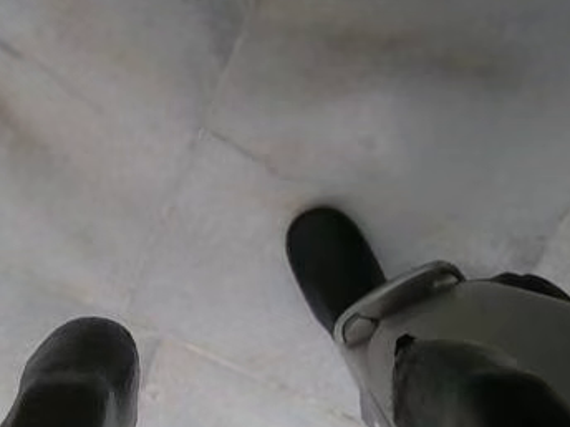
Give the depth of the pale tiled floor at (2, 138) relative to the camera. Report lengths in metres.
0.614 metres
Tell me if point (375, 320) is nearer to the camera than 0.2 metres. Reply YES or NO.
NO
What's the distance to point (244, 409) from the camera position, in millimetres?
637 millimetres
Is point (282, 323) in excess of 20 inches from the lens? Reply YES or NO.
YES
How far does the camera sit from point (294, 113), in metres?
0.614 metres
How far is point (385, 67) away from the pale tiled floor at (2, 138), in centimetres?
35.7 centimetres
